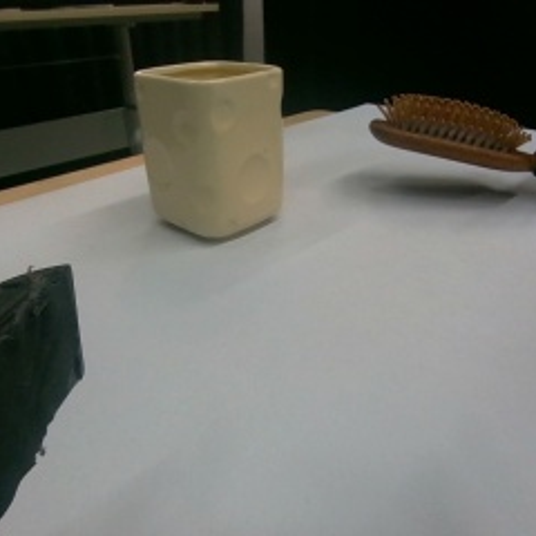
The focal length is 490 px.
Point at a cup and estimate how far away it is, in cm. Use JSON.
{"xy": [213, 146], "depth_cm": 30.8}
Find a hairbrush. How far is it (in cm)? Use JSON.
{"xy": [458, 128], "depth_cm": 38.9}
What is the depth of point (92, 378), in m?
0.228
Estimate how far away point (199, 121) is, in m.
0.300
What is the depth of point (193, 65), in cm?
36.2
